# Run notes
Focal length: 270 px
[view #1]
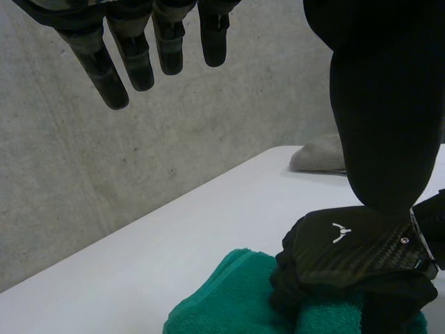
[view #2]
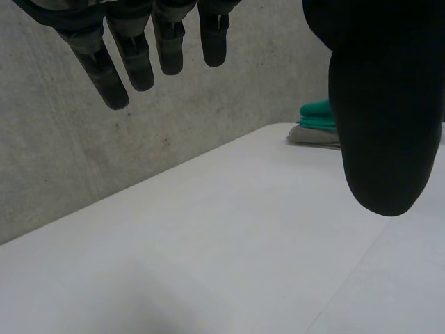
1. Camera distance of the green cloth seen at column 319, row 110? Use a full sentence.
The green cloth seen at column 319, row 110 has a depth from the camera of 25.2 in.
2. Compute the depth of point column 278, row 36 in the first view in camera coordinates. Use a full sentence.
From where the picture was taken, point column 278, row 36 in the first view is about 39.8 in away.
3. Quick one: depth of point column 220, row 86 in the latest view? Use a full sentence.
Point column 220, row 86 in the latest view lies at roughly 32.7 in from the camera.
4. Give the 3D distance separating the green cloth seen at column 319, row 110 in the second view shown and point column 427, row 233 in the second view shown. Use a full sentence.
Between the green cloth seen at column 319, row 110 in the second view shown and point column 427, row 233 in the second view shown, the distance is 15.4 in.
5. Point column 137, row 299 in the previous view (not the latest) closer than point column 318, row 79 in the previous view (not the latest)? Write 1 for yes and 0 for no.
1
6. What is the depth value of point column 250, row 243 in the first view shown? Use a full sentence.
Point column 250, row 243 in the first view shown is at a depth of 17.9 in.
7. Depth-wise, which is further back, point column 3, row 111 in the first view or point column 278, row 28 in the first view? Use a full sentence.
Of the pair point column 3, row 111 in the first view and point column 278, row 28 in the first view, the one farther out is point column 278, row 28 in the first view.
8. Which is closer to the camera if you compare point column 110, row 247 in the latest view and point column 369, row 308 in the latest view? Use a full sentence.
In the comparison between point column 110, row 247 in the latest view and point column 369, row 308 in the latest view, the closer to the camera is point column 369, row 308 in the latest view.
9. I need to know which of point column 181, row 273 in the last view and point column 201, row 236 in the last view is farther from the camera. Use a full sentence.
Between point column 181, row 273 in the last view and point column 201, row 236 in the last view, the object deeper in the scene is point column 201, row 236 in the last view.
